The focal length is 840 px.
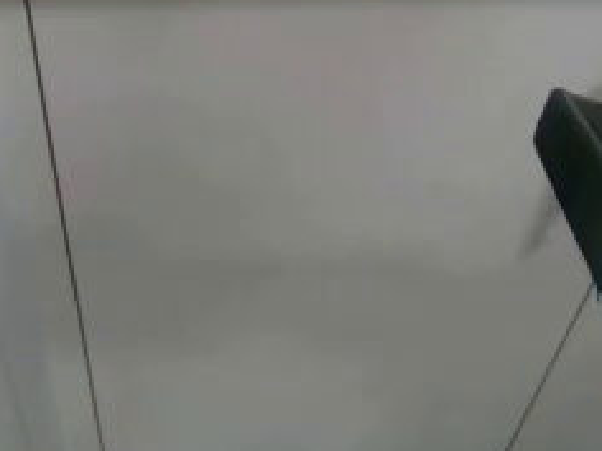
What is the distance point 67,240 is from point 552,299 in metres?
0.387

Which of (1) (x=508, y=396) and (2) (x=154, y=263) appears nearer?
(2) (x=154, y=263)

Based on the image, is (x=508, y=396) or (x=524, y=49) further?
(x=508, y=396)

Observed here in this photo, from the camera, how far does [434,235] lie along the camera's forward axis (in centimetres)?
61.2

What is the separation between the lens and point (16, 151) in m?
0.487

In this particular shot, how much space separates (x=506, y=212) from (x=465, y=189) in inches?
1.76

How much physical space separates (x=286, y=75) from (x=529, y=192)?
0.208 m

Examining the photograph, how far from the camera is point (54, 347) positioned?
0.668 m

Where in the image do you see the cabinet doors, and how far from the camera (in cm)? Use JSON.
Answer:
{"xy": [332, 250], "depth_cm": 61.3}

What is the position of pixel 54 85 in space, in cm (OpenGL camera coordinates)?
(-14.0, 7.9, -45.0)

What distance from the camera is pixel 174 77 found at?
457mm

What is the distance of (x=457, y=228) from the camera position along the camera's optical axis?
610 millimetres

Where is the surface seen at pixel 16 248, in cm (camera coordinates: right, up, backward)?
(-19.6, -1.6, -55.1)

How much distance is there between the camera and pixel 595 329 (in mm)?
745

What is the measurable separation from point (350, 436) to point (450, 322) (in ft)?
0.731

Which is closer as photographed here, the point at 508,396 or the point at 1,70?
the point at 1,70

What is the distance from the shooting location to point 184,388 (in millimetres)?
756

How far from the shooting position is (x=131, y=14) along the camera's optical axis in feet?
1.374
